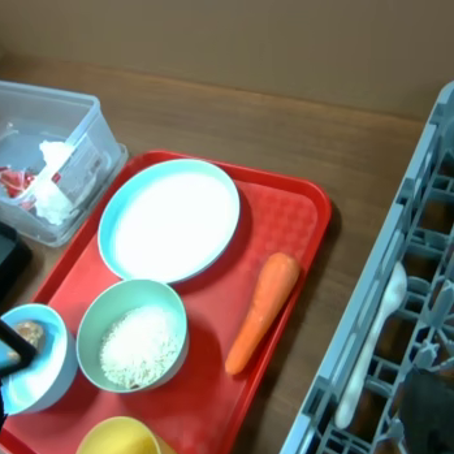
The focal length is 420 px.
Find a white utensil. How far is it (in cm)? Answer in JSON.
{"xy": [396, 286], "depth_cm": 37.4}
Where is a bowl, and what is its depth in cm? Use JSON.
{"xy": [135, 293], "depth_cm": 45.9}
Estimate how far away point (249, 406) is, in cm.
38.2
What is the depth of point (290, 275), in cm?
41.9
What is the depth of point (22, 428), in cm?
44.6
